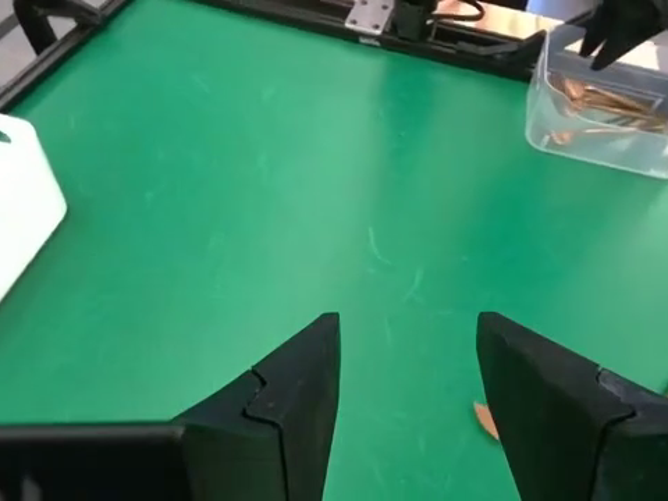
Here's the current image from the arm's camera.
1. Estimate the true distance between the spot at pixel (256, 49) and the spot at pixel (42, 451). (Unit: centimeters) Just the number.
61
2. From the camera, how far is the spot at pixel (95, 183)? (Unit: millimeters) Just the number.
446
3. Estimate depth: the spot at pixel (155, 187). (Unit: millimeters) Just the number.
447
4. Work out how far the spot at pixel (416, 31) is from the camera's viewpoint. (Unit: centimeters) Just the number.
58
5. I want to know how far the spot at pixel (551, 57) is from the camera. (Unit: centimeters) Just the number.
52
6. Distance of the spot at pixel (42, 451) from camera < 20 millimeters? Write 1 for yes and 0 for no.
0
